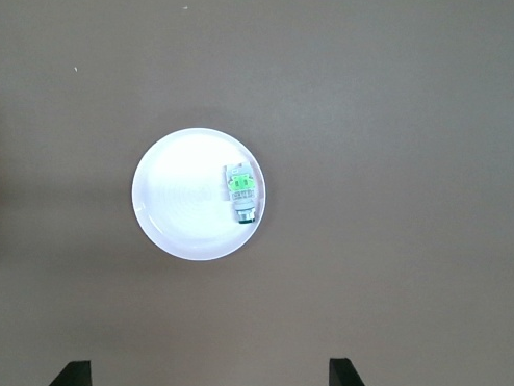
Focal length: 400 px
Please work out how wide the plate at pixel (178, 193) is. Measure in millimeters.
184
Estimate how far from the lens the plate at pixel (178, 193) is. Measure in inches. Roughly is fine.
22
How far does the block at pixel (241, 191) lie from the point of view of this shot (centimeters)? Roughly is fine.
54
